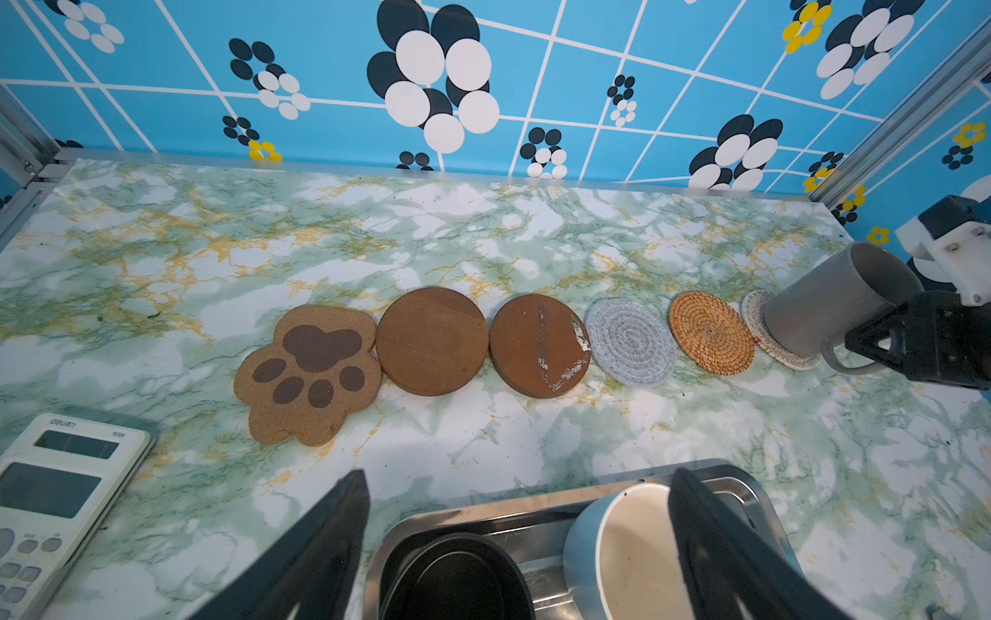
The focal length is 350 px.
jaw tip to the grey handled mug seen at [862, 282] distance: 417 mm
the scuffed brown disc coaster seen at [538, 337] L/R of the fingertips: right
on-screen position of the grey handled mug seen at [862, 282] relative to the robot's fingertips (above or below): above
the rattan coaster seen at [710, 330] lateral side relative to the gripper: right
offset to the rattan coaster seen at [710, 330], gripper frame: 240 mm to the right, 146 mm down and 293 mm forward
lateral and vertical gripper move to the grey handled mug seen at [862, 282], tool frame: 338 mm to the right and 60 mm down
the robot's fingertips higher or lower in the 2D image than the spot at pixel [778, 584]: higher
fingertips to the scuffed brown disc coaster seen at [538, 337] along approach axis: 246 mm
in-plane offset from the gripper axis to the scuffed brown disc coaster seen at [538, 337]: 27 mm to the right and 121 mm down
